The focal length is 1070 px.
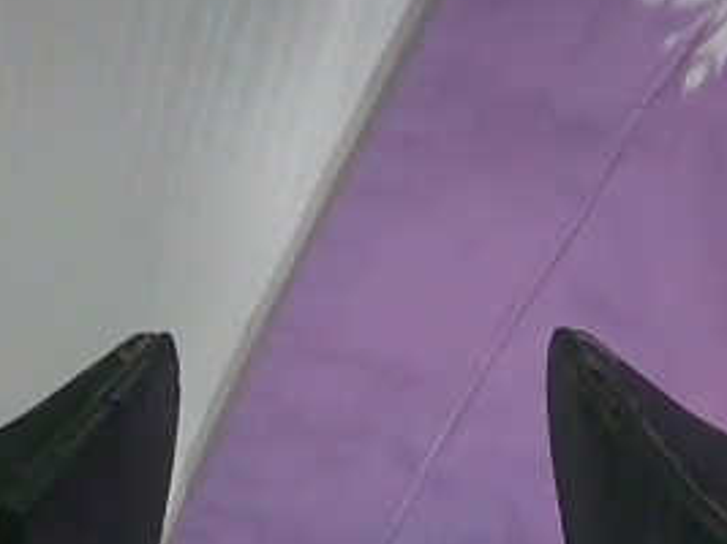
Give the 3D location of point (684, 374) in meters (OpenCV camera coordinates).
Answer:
(0.074, 0.023, 0.248)

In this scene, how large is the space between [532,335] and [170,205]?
8.5cm

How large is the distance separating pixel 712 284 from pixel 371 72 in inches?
3.59

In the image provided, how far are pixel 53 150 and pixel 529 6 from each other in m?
0.096

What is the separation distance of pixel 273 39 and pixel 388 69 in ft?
0.074

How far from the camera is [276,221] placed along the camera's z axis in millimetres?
219

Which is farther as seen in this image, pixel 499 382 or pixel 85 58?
pixel 499 382

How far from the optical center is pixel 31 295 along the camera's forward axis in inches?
8.86

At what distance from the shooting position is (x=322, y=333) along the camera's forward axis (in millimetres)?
234

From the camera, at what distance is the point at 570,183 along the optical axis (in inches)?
8.56

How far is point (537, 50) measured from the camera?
20.1 cm

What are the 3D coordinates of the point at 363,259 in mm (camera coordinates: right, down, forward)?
(0, -3, 224)

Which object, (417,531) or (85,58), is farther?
(417,531)

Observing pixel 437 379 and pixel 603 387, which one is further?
pixel 437 379

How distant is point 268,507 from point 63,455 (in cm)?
16.5

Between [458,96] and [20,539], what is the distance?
140 millimetres

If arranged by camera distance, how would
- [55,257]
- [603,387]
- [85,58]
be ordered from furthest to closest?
[55,257] > [85,58] > [603,387]

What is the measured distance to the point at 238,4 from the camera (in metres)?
0.194

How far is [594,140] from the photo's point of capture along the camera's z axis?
21.2 cm

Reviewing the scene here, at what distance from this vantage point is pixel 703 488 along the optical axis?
9.1cm

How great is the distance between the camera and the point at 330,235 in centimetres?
22.1

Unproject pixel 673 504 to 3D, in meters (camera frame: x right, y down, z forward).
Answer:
(0.026, 0.019, 0.089)

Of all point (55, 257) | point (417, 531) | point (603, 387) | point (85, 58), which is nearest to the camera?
point (603, 387)
